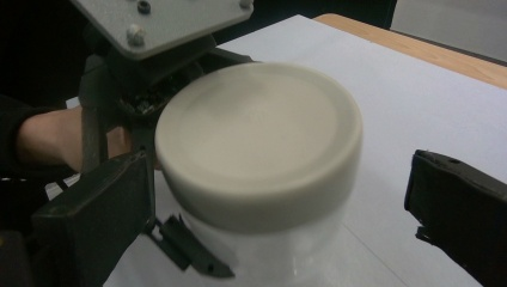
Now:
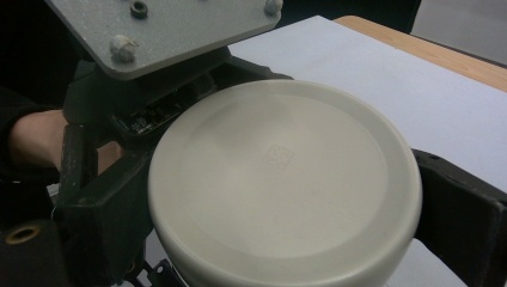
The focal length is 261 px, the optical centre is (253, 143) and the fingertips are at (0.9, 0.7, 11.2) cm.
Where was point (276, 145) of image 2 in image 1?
[255, 110]
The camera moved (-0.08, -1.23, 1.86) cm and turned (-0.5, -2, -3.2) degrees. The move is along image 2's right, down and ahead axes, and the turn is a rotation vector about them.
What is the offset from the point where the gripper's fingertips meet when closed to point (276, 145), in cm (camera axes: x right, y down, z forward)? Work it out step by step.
Match in image 1: (255, 110)
Lens distortion: small
Without the rotation = (255, 110) rotated by (0.5, 2, 3.2) degrees = (266, 108)
Disparity in y = 108 - 145 = -37 px
Pixels from centre = 108 - 143 = -35 px
Depth = (focal length * move down - pixels from centre * move ahead) / disparity = (261 * (-1.23) - (-35) * 1.86) / (-37) = (-321.03 - (-65.1)) / (-37) = -255.93 / (-37) = 6.9 cm
Right of the camera = (x - centre x) * depth / focal length = (276 - 253) * 6.9 / 261 = 0.6 cm
Down from the camera = (y - centre y) * depth / focal length = (145 - 143) * 6.9 / 261 = 0.1 cm
Offset = (right, down, depth) - fingertips = (0.6, 0.1, 6.9) - (0.9, 0.7, 11.2) = (-0.3, -0.6, -4.3) cm
Is that point where the fingertips would close? no
